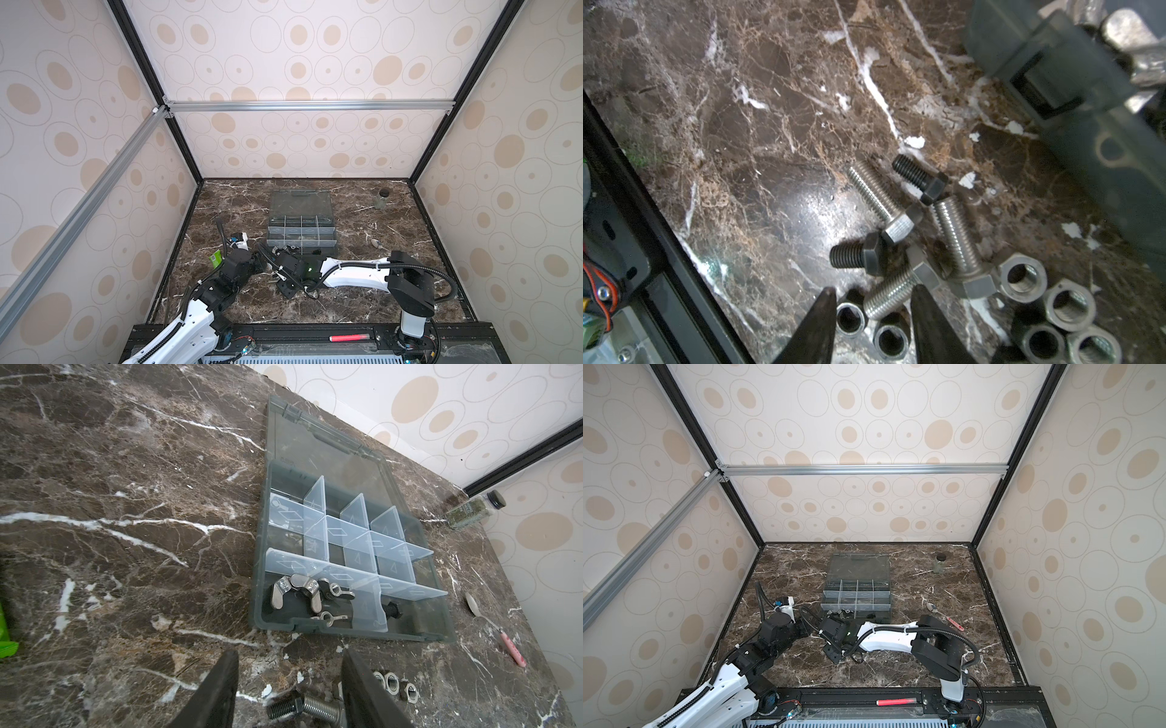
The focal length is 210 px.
Q: Robot, is the black screw at (390, 610) under 20 cm from your finger tips? Return a boolean.
A: False
Q: Relative to my gripper, is the grey organizer box at (256, 584) on the left or the right? Tell me briefly.
A: That's left.
Q: How far does the arm still need to advance before the fingertips are even with the grey organizer box at (256, 584)? Tell me briefly.
A: Roughly 10.0 cm ahead of the tips.
